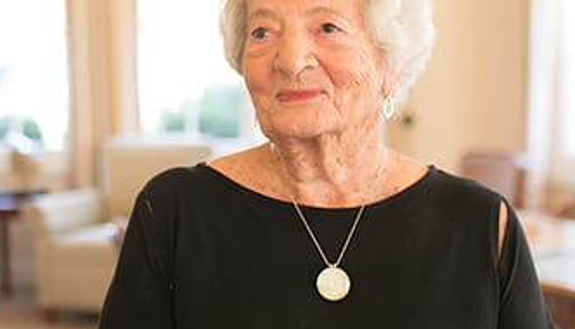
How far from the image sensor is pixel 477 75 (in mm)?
7048

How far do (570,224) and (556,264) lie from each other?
3.01ft

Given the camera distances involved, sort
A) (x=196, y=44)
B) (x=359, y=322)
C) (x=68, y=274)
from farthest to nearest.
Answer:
(x=196, y=44)
(x=68, y=274)
(x=359, y=322)

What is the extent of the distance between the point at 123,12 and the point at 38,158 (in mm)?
1127

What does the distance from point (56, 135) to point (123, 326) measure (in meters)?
6.34

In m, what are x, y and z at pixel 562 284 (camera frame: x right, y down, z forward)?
(0.82, 0.36, 3.43)

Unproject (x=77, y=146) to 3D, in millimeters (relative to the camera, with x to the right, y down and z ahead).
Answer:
(-1433, -124, 7429)

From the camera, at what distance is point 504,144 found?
6.87 metres

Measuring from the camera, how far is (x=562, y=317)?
3.45m

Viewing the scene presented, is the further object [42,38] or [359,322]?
[42,38]

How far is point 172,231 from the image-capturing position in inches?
66.1

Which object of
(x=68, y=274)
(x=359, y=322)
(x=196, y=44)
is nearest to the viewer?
(x=359, y=322)

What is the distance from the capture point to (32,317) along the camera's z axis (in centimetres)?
669

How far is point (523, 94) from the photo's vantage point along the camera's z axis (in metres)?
6.59

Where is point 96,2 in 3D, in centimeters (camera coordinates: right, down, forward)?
(-129, -109, 735)

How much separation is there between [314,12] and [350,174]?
257mm

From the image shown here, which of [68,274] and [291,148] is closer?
[291,148]

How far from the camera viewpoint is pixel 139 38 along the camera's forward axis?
7517 mm

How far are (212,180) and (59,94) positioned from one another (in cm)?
625

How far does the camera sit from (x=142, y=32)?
767cm

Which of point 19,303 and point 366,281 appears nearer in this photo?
point 366,281

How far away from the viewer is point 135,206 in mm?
1700

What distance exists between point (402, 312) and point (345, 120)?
300 millimetres
